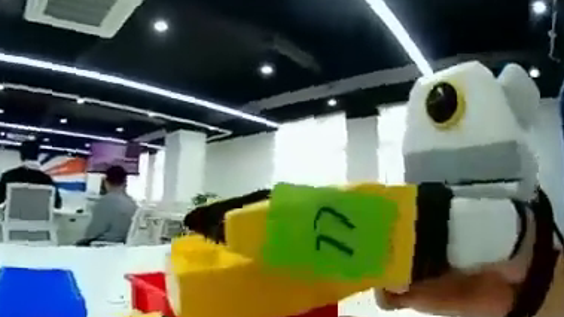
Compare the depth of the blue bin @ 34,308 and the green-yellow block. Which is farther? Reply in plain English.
The blue bin.
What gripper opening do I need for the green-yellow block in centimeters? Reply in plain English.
Roughly 1.9 cm.
